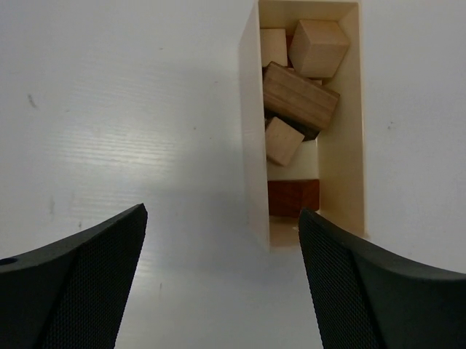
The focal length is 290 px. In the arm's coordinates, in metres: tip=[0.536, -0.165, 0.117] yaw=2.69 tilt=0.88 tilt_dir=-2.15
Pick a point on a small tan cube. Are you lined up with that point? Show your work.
Small tan cube: pixel (283, 140)
Where the gripper would land if lowered straight down: (208, 195)
Offset right in the picture ≈ 0.056 m
Offset up in the picture ≈ 0.046 m
Picture right, in the arm's axes = (cos(yaw), sin(yaw)) = (cos(2.69), sin(2.69)) = (-0.900, 0.436)
Picture up, in the arm's axes = (-sin(yaw), cos(yaw)) = (-0.436, -0.900)
Move = offset right × picture right + offset up × picture up = 0.056 × (-0.900, 0.436) + 0.046 × (-0.436, -0.900) = (-0.070, -0.017) m
Goal = tip + move = (0.536, -0.165) + (-0.070, -0.017) = (0.466, -0.182) m
Length of the move = √((-0.070)² + (-0.017)²) = 0.072 m
Lined up (within 0.02 m)? 0.072 ≥ 0.02, so no
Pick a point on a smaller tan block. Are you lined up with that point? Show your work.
Smaller tan block: pixel (274, 45)
Where the gripper would land if lowered straight down: (208, 195)
Offset right in the picture ≈ 0.046 m
Offset up in the picture ≈ 0.118 m
Picture right, in the arm's axes = (cos(yaw), sin(yaw)) = (cos(2.69), sin(2.69)) = (-0.900, 0.436)
Picture up, in the arm's axes = (-sin(yaw), cos(yaw)) = (-0.436, -0.900)
Move = offset right × picture right + offset up × picture up = 0.046 × (-0.900, 0.436) + 0.118 × (-0.436, -0.900) = (-0.093, -0.086) m
Goal = tip + move = (0.536, -0.165) + (-0.093, -0.086) = (0.443, -0.251) m
Length of the move = √((-0.093)² + (-0.086)²) = 0.127 m
Lined up (within 0.02 m)? 0.127 ≥ 0.02, so no
